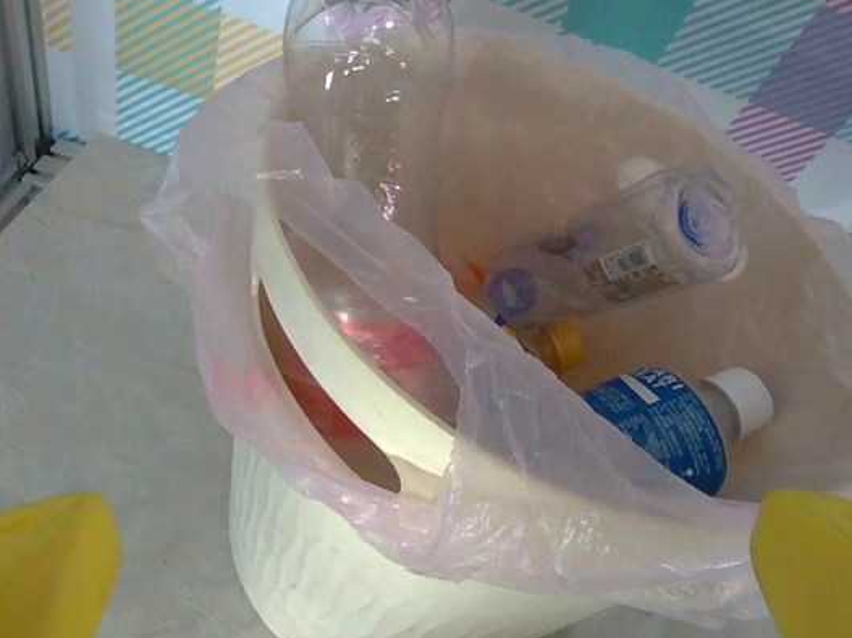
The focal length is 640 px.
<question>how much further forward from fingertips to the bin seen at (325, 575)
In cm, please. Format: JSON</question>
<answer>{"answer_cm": 12}</answer>
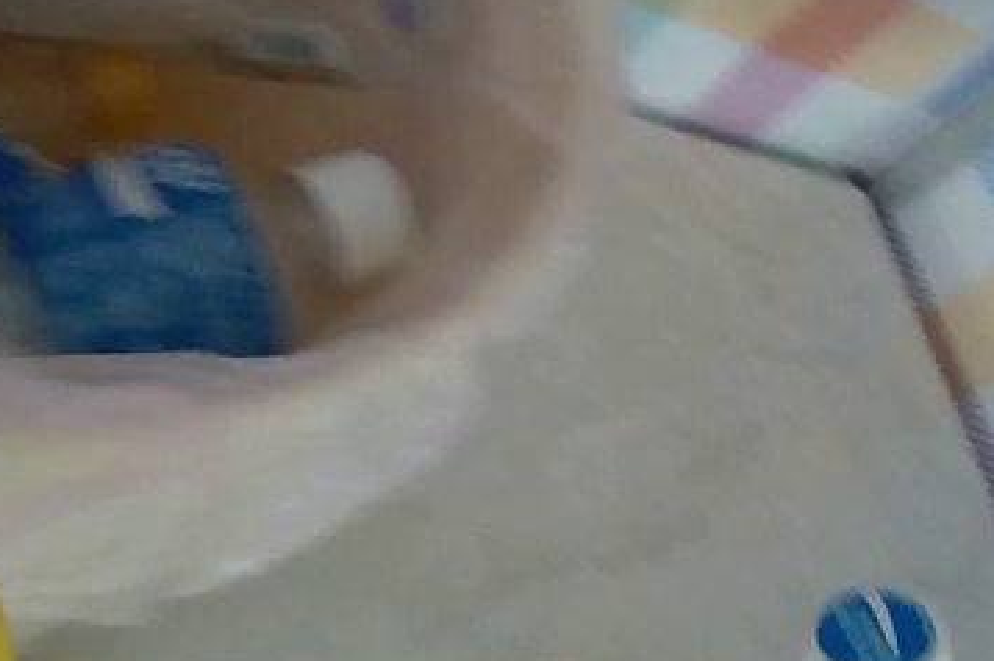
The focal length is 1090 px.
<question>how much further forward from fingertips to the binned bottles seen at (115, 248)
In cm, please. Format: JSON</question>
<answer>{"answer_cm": 12}</answer>
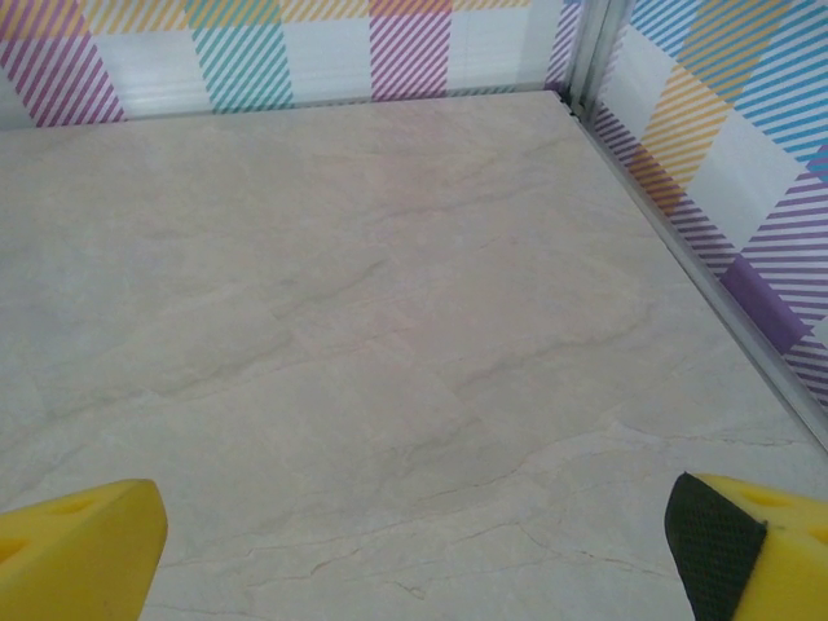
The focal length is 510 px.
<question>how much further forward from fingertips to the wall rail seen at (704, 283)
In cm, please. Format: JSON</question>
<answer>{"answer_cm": 32}</answer>
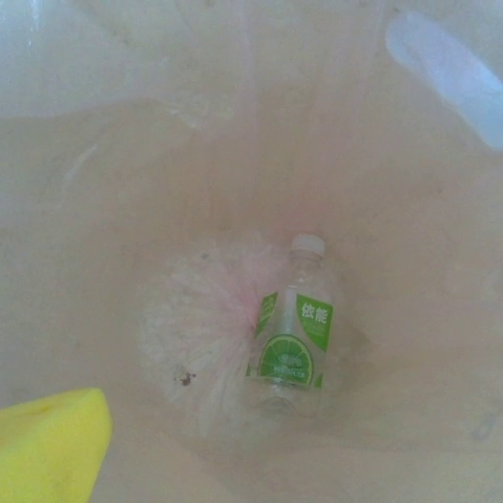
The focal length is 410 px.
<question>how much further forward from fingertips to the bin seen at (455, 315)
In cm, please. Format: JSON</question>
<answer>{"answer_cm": 13}</answer>
